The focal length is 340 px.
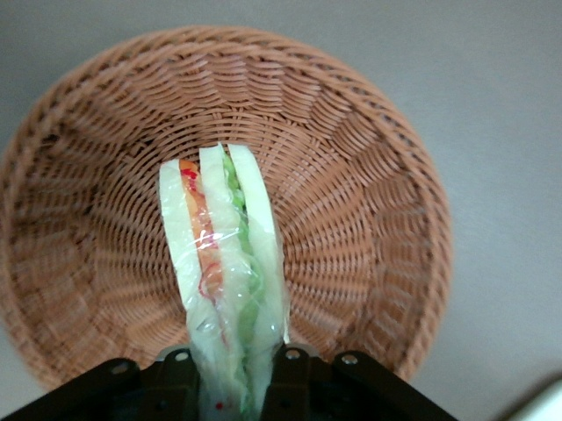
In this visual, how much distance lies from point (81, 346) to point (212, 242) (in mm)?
187

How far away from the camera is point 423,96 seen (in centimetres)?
24.2

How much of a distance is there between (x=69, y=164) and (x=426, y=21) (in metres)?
0.256

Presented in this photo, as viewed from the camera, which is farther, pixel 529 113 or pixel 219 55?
pixel 529 113

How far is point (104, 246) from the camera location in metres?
0.253

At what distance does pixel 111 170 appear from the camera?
241 millimetres

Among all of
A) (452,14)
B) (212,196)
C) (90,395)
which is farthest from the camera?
(452,14)

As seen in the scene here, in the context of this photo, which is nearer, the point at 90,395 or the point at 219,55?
the point at 90,395

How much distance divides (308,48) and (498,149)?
16.4 centimetres

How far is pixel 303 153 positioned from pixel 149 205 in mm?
117

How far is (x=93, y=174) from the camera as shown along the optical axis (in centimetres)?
23.7

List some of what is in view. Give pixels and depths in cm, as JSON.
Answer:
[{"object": "sandwich", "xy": [226, 263], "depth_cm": 12.7}]

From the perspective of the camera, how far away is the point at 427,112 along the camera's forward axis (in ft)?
0.801

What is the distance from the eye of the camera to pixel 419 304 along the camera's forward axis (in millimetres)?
227

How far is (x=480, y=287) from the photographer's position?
27.6 cm

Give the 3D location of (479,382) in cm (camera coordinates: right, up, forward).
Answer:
(17.2, -14.8, 29.7)

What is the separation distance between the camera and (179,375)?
0.105 m

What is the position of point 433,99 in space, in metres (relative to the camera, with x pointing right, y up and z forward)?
(0.107, 0.083, 0.242)
